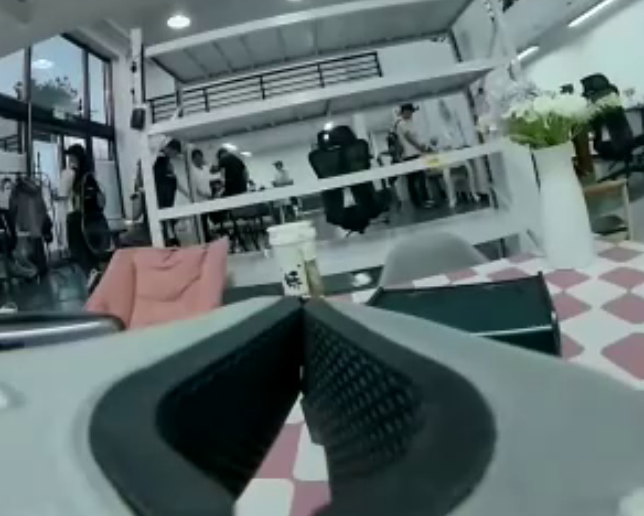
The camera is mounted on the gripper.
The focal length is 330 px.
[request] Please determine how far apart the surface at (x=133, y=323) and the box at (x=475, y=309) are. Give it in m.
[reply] ~1.45 m.
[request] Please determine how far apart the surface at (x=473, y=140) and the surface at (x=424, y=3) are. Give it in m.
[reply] ~2.93 m.
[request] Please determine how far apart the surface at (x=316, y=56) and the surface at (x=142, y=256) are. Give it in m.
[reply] ~1.60 m.
